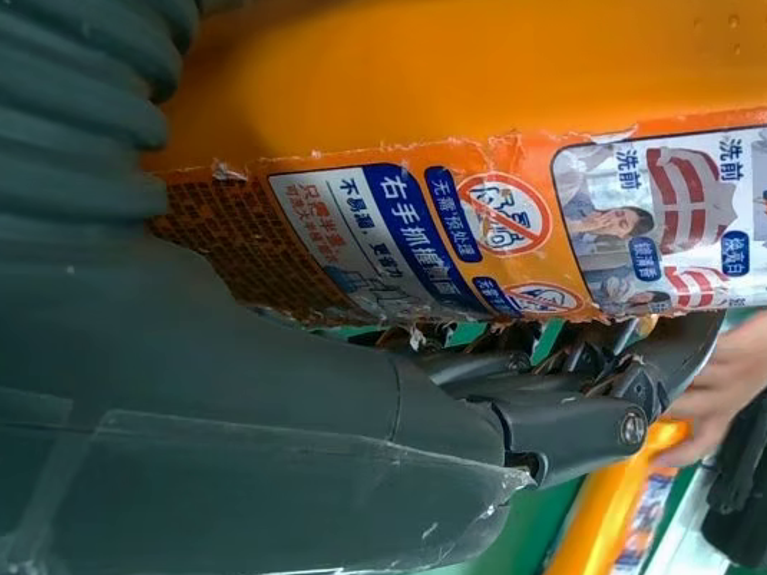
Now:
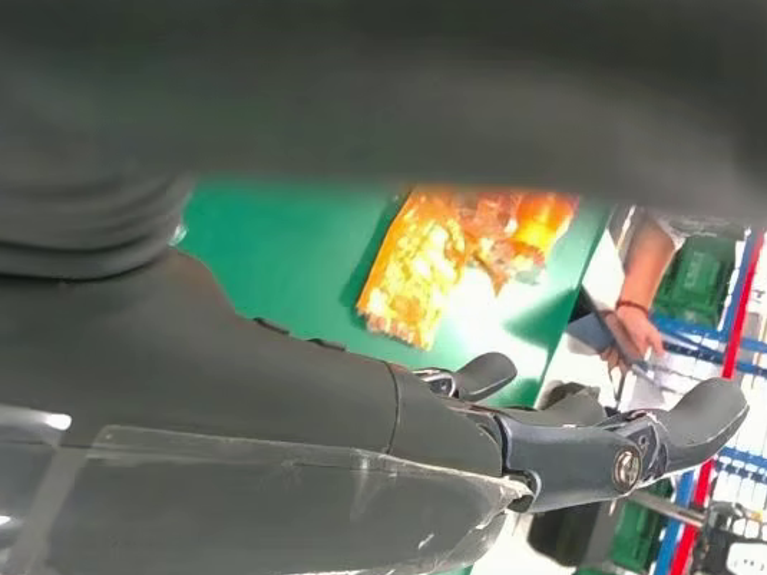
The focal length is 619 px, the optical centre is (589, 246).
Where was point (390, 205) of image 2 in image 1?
hidden
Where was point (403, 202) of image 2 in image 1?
hidden
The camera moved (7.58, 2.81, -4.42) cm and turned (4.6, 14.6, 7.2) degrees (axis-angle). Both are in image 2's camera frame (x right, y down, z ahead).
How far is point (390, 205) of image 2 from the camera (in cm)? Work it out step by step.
In image 1: hidden, so can't triangulate
Estimated depth ~ 46.9 cm
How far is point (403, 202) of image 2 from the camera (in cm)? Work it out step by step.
In image 1: hidden, so can't triangulate
Estimated depth ~ 47.8 cm
